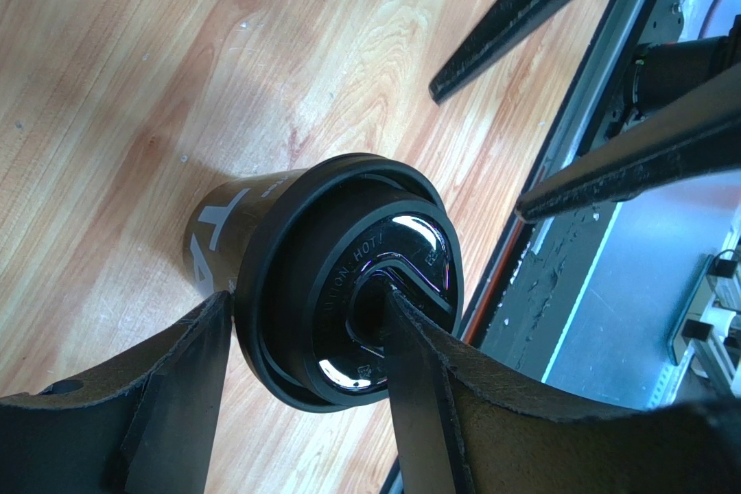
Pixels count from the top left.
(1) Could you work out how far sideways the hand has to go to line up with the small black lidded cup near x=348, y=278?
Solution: 0.5 inches right.
